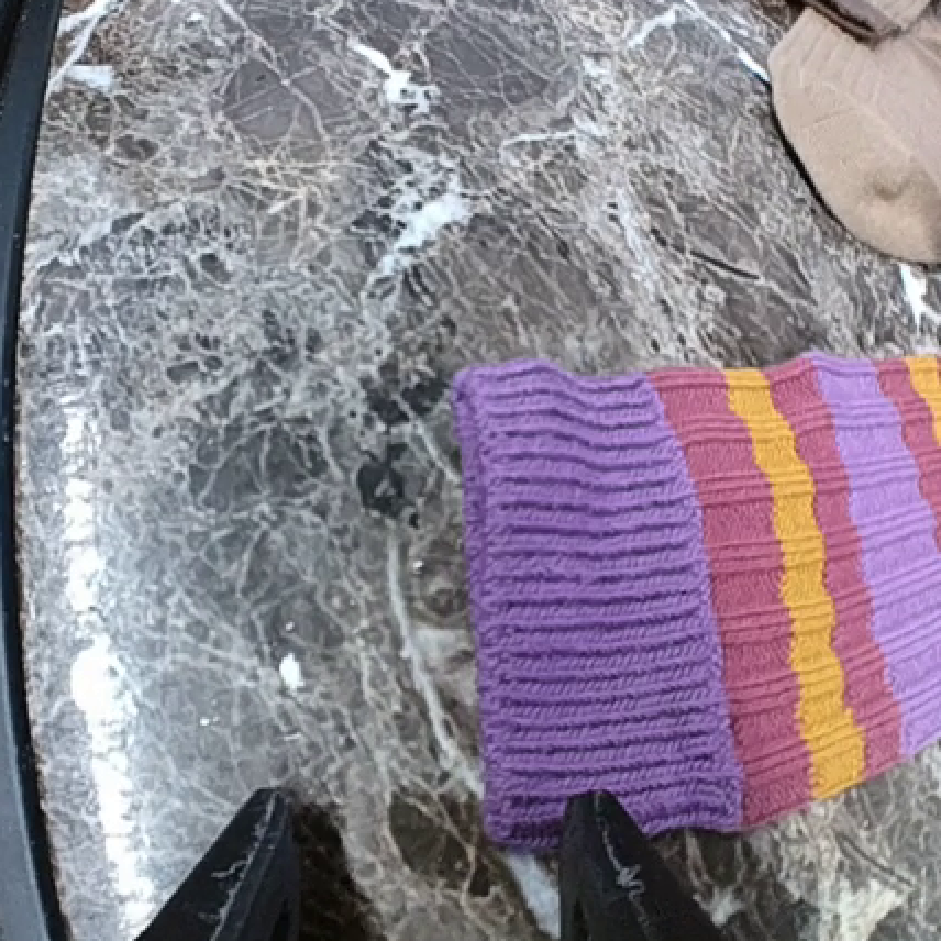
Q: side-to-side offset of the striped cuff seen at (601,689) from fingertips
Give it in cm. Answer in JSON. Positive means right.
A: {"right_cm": 2.4}
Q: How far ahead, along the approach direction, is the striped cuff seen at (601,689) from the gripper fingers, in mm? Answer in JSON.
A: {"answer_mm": 14}
